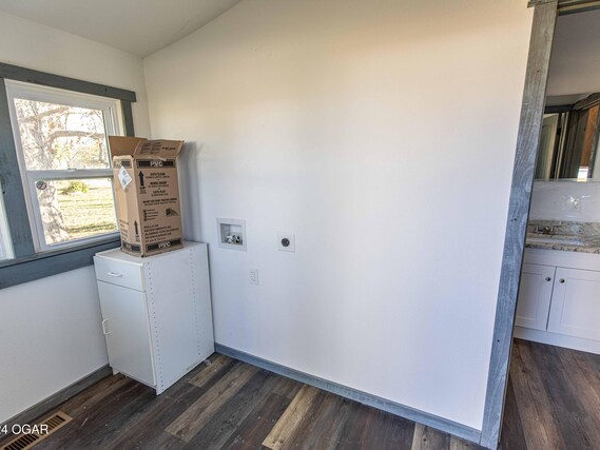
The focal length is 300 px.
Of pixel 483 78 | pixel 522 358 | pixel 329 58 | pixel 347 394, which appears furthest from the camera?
pixel 522 358

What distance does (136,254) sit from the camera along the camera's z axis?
197 cm

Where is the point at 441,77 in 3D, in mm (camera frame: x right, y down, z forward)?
(657, -684, 1382)

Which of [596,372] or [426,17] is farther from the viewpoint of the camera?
[596,372]

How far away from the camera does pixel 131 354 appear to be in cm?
204

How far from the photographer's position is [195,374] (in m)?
2.22

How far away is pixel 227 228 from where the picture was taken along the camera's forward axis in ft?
7.30

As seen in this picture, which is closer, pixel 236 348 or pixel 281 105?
pixel 281 105

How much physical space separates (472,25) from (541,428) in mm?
2148

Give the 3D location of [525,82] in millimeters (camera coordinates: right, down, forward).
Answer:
(944, -594, 1236)

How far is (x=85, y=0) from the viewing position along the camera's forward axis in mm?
1613

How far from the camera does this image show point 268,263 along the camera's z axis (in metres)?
2.07

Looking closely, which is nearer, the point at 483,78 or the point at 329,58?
the point at 483,78

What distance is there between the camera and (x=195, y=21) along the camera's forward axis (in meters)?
1.94

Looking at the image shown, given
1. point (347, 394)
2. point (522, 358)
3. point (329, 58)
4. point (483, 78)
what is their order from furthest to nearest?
point (522, 358), point (347, 394), point (329, 58), point (483, 78)

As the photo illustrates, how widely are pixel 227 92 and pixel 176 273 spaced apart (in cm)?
126

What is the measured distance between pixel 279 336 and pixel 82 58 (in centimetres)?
225

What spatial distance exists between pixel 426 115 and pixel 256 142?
3.34ft

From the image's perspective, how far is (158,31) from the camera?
1970mm

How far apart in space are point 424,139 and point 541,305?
6.30 ft

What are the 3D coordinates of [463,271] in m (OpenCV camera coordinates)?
(0.82, 0.23, 1.49)

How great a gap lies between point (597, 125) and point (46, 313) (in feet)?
13.6

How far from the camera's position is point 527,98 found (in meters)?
1.24
